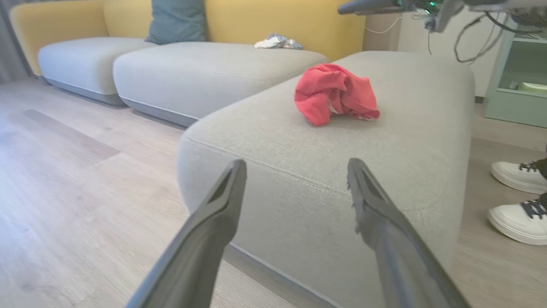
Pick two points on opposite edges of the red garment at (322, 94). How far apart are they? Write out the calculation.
Physical size: about 14.4 cm
Opposite edges: (294, 98), (372, 88)
Size in pixels = sqrt((372 - 294)^2 + (98 - 88)^2) = 79 px
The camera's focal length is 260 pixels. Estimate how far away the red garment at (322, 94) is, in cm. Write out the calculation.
Depth = focal length * physical size / size in pixels = 260 * 14.4 / 79 = 47.4 cm
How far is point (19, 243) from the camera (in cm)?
69.7
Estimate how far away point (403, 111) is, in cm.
54.1
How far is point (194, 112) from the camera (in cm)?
117.9
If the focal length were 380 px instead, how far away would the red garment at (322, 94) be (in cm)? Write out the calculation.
Depth = focal length * physical size / size in pixels = 380 * 14.4 / 79 = 69.3 cm
